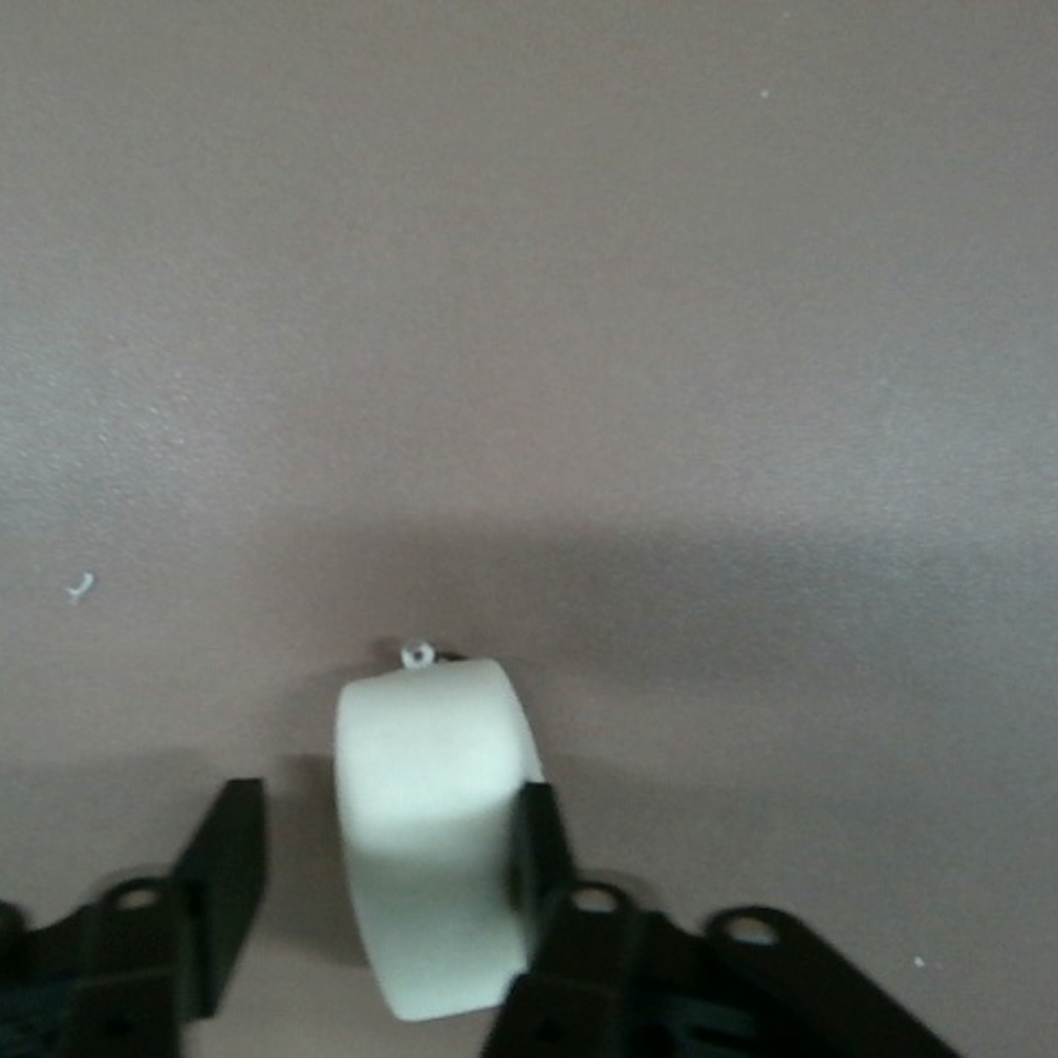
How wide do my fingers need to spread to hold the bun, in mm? 28 mm
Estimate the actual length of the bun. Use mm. 60 mm
